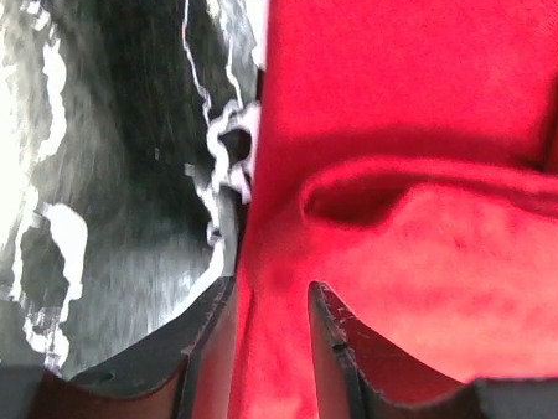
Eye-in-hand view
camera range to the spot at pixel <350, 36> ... 12 cm
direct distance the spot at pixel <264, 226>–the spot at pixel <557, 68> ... 10 cm
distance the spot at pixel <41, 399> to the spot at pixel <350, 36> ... 11 cm
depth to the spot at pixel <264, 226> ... 15 cm
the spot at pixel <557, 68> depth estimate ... 14 cm
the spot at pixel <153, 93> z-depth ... 12 cm
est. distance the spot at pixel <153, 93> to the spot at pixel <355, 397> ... 9 cm
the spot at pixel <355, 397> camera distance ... 6 cm
